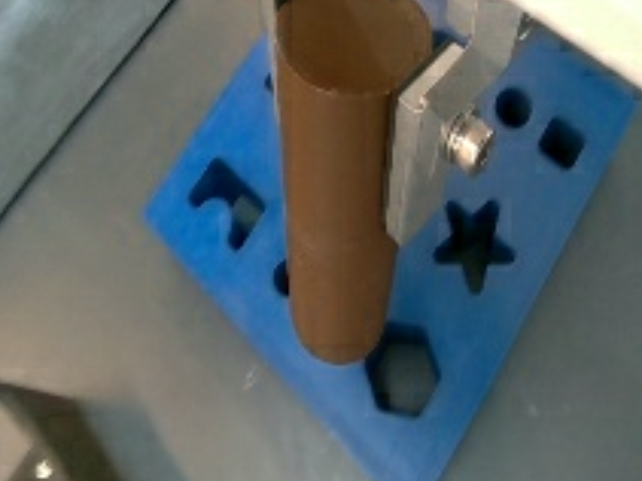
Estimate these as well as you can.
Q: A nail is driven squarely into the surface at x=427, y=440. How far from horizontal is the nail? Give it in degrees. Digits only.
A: 90
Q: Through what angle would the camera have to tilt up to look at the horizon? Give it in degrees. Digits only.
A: 67
